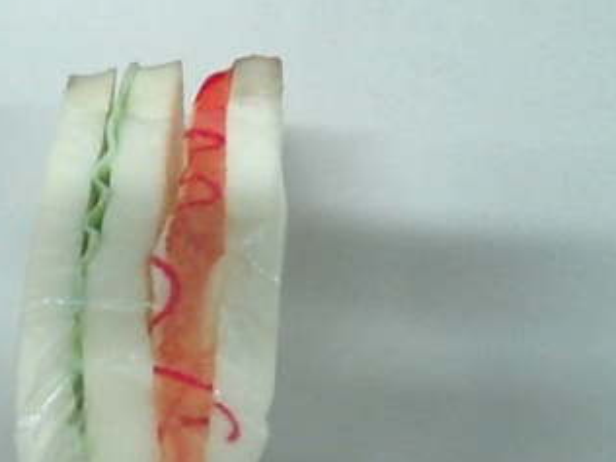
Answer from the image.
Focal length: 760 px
Work out how far the sandwich located at (x=156, y=406) is from the camera's viewpoint. I need it in cm. No need to be exact. Digits only. -> 12
Work out how far the spot at pixel (x=476, y=75) is from the camera's viewpoint. I need it in cm. No need to be exact. Digits only. -> 26
Work out how far the tray located at (x=550, y=172) is from the camera's viewpoint. I need it in cm. No need to be exact. Digits only. -> 27
Work out how far the spot at pixel (x=353, y=73) is from the camera's viewpoint. I need it in cm. No need to be exact. Digits only. -> 26
Work out how far the spot at pixel (x=45, y=299) is from the camera's viewpoint. I need it in cm. No need to be exact. Digits only. -> 13
Work out how far the spot at pixel (x=275, y=295) is from the camera's viewpoint. I need it in cm. No need to be exact. Digits only. -> 14
